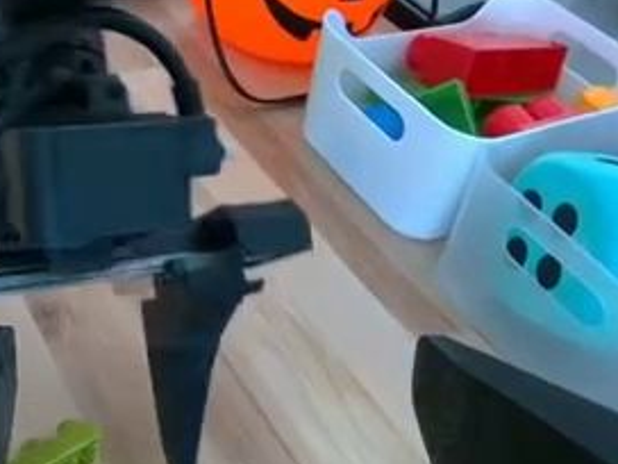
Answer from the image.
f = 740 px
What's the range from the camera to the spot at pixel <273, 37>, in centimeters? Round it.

53 centimeters

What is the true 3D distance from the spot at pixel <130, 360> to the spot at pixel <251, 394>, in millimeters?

58 millimeters

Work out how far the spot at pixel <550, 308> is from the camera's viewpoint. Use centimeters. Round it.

38 centimeters

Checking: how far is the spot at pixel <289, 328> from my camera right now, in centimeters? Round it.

38 centimeters

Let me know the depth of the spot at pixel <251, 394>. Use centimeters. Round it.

34 centimeters

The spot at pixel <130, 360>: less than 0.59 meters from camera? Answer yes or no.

Yes

